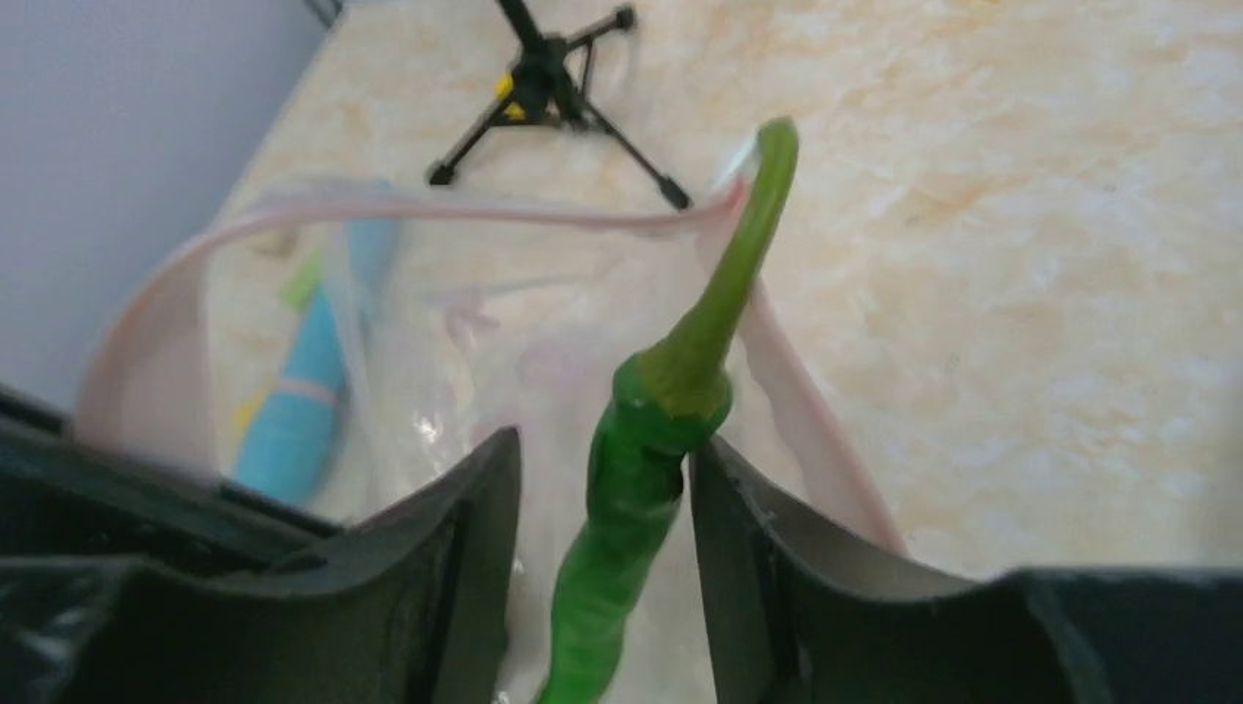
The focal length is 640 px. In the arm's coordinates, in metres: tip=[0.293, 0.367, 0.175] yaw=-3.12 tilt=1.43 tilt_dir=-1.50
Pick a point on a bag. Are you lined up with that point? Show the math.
Bag: at (490, 299)
Spot straight below the gripper: (734, 582)
Gap right in the picture ≈ -0.133 m
Gap up in the picture ≈ 0.176 m
Picture right, in the arm's axes = (cos(yaw), sin(yaw)) = (cos(-3.12), sin(-3.12)) = (-1.000, -0.022)
Picture up, in the arm's axes = (-sin(yaw), cos(yaw)) = (0.022, -1.000)
Move = gap right × picture right + gap up × picture up = -0.133 × (-1.000, -0.022) + 0.176 × (0.022, -1.000) = (0.137, -0.173) m
Goal = tip + move = (0.293, 0.367) + (0.137, -0.173) = (0.430, 0.194) m
Length of the move = √(0.137² + (-0.173)²) = 0.221 m
Lined up (within 0.02 m)? 0.221 ≥ 0.02, so no
